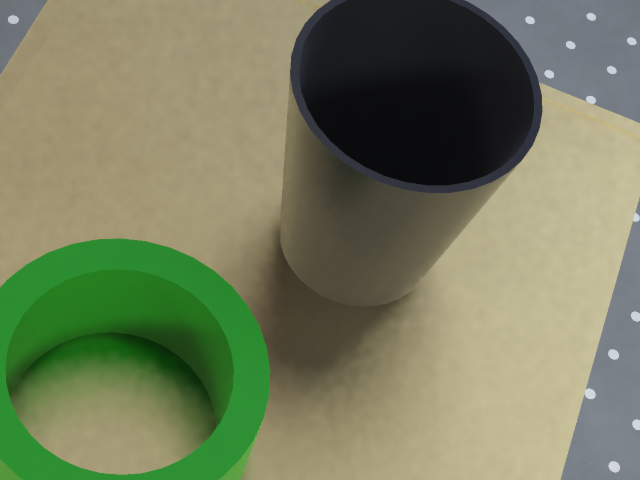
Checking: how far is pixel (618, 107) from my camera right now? 1407 mm
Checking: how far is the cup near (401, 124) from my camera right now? 578 mm
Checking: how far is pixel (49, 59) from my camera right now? 609 mm
